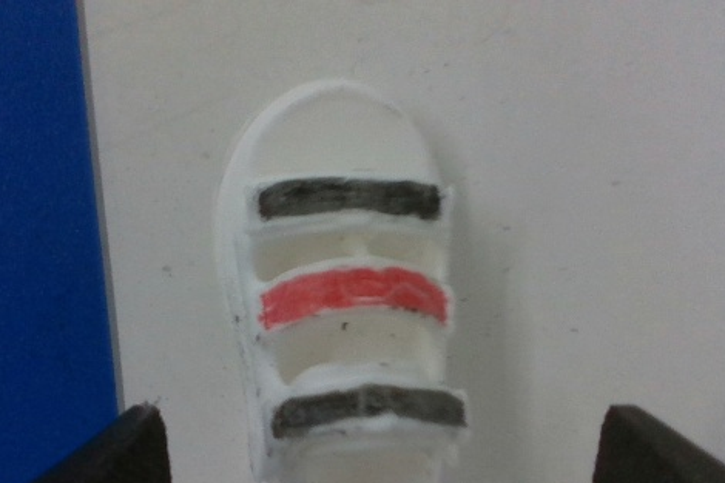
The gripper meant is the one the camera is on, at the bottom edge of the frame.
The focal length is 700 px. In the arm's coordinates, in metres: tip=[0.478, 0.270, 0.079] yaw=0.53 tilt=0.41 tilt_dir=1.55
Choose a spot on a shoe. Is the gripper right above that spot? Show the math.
Shoe: pixel (343, 301)
Going straight down, the gripper lands at: (347, 438)
Error right in the image ≈ 0.001 m
Error up in the image ≈ 0.027 m
Image right, in the arm's axes = (cos(yaw), sin(yaw)) = (cos(0.53), sin(0.53)) = (0.863, 0.506)
Image up, in the arm's axes = (-sin(yaw), cos(yaw)) = (-0.506, 0.863)
Move = error right · image right + error up · image up = 0.001 · (0.863, 0.506) + 0.027 · (-0.506, 0.863) = (-0.013, 0.024) m
New position = tip + move = (0.478, 0.270) + (-0.013, 0.024) = (0.465, 0.294) m
Distance to move = √((-0.013)² + 0.024²) = 0.027 m
Lined up (within 0.02 m)? 0.027 ≥ 0.02, so no
